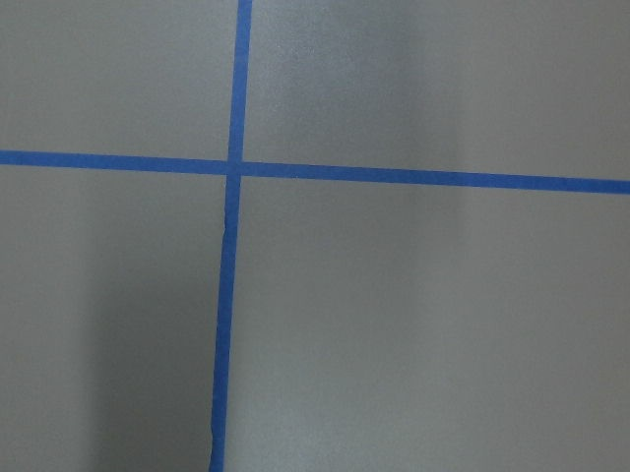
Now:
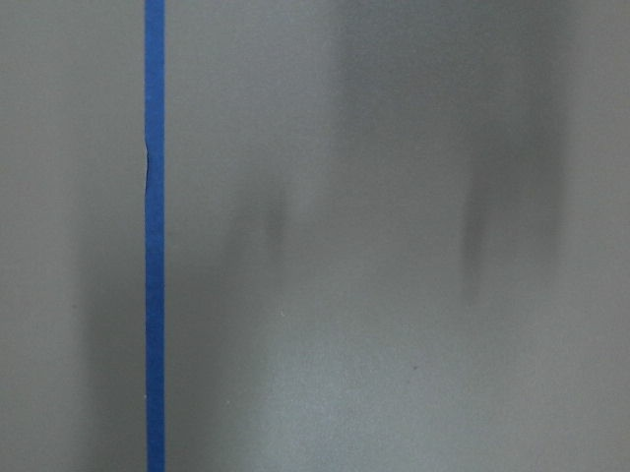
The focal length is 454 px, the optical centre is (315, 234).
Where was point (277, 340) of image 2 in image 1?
out of view
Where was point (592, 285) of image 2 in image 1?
out of view
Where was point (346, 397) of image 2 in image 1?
out of view
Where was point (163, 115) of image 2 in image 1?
[224, 406]
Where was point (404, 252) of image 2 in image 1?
out of view
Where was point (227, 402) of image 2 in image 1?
out of view
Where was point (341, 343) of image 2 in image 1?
out of view
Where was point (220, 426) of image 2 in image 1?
out of view
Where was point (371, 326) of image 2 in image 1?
out of view
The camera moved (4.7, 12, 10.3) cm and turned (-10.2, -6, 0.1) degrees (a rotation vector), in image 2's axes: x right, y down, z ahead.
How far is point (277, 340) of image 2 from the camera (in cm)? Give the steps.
Same point in image 1: out of view, so can't triangulate
Depth by eye ≈ 23.7 cm
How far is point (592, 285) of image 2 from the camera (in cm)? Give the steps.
Same point in image 1: out of view, so can't triangulate
Depth by eye ≈ 22.3 cm
